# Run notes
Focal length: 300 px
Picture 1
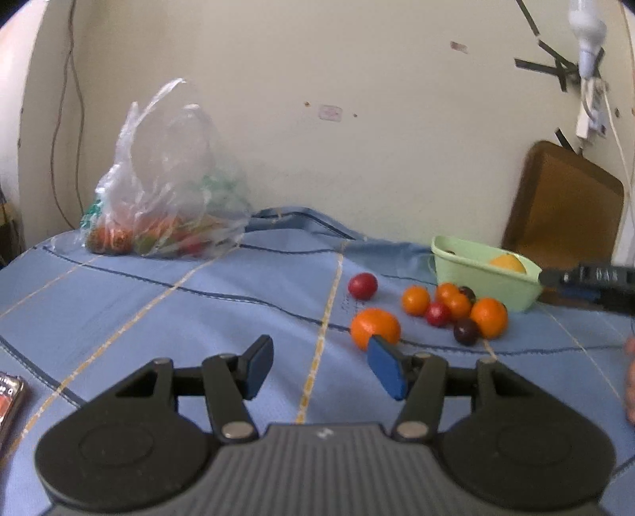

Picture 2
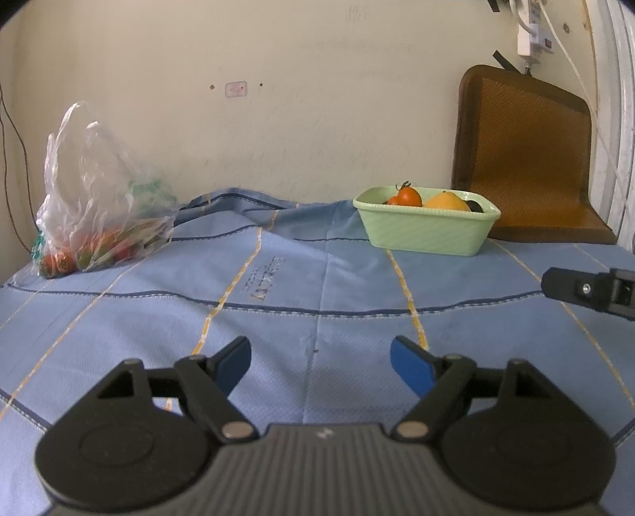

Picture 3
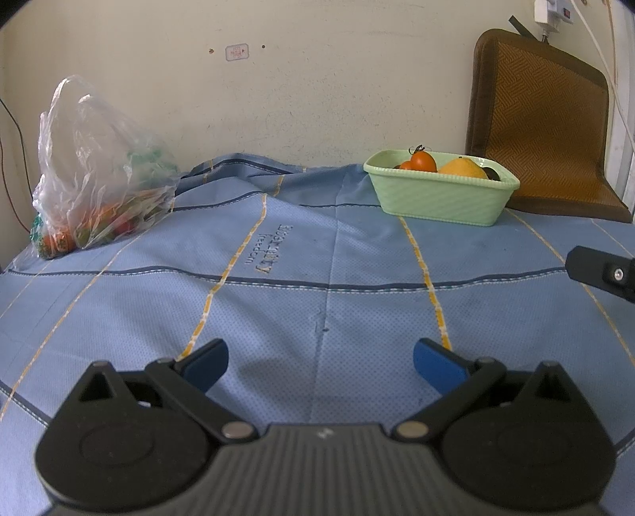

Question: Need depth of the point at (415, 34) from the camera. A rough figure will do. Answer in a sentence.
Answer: It's about 31 cm away.

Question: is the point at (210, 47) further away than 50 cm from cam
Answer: no

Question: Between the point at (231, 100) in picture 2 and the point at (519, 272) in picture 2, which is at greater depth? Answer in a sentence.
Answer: The more distant is the point at (231, 100) in picture 2.

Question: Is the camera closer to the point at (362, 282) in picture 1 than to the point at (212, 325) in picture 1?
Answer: no

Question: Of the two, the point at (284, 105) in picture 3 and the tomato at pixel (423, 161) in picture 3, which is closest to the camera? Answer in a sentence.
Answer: The tomato at pixel (423, 161) in picture 3 is closer.

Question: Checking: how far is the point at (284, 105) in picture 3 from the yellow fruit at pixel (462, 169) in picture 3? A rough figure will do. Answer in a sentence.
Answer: I get 26 cm.

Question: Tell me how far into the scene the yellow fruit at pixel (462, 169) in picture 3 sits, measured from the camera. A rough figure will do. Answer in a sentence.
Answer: It's about 27 cm away.

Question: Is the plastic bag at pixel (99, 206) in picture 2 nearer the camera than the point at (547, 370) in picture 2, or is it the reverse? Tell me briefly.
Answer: Looks like the point at (547, 370) in picture 2.

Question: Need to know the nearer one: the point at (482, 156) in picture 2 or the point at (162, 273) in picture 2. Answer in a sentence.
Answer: That's the point at (162, 273) in picture 2.

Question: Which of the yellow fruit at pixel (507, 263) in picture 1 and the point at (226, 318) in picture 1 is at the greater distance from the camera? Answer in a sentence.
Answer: That would be the yellow fruit at pixel (507, 263) in picture 1.

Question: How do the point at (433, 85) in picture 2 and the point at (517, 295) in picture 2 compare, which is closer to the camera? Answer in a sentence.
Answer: That's the point at (517, 295) in picture 2.

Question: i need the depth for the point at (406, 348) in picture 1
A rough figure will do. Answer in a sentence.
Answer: The point at (406, 348) in picture 1 sits about 24 cm away.

